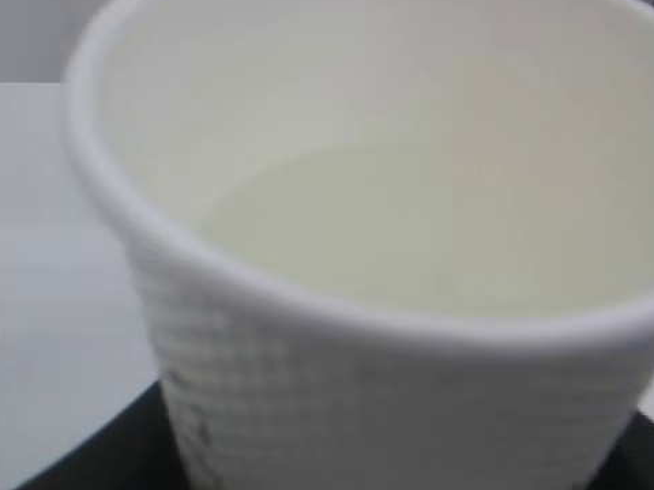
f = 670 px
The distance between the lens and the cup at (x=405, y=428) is 62 mm.
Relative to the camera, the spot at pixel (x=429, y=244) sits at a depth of 134 mm.
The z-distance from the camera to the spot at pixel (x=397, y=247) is 135 mm.
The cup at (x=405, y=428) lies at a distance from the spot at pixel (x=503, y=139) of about 71 mm.
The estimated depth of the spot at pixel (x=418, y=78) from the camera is 119 mm.
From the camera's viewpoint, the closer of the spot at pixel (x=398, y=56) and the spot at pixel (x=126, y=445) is the spot at pixel (x=126, y=445).
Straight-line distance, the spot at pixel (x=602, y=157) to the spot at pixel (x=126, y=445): 81 mm.
